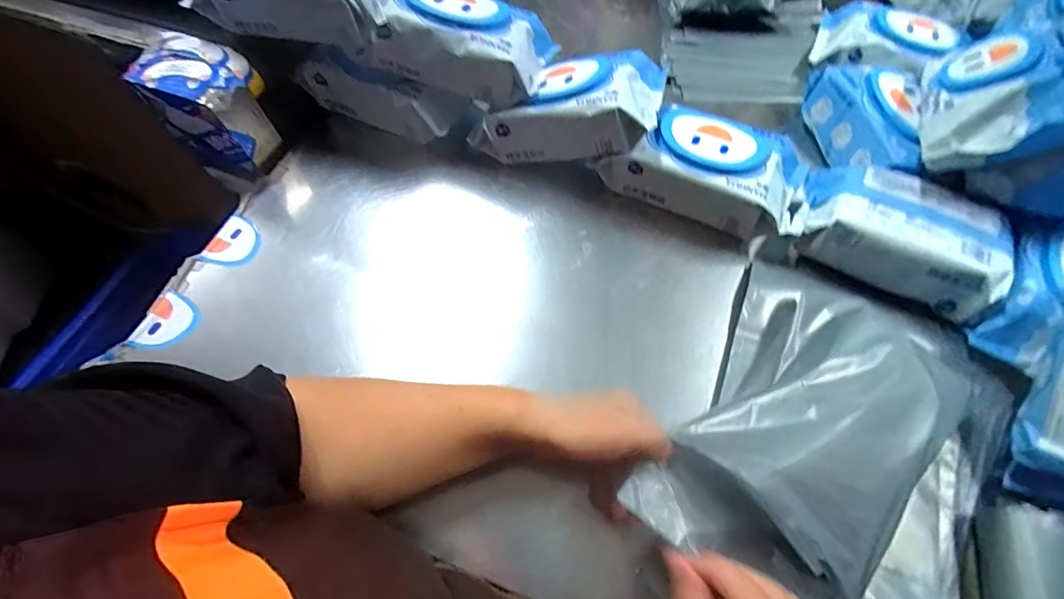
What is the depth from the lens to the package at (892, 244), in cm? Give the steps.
Edges: (805, 190), (1013, 282)
True span across the line of sight ≈ 22.4 cm
Apparent span = √((1013 − 805)² + (282 − 190)²) = 227 px
Focal length ≈ 480 px
Depth = focal length × true span ÷ apparent span = 480 × 22.4 ÷ 227 = 47.4 cm
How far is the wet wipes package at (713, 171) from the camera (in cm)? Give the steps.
Edges: (595, 162), (802, 232)
True span across the line of sight ≈ 23.7 cm
Apparent span = √((802 − 595)² + (232 − 162)²) = 219 px
Depth = focal length × true span ÷ apparent span = 480 × 23.7 ÷ 219 = 51.9 cm
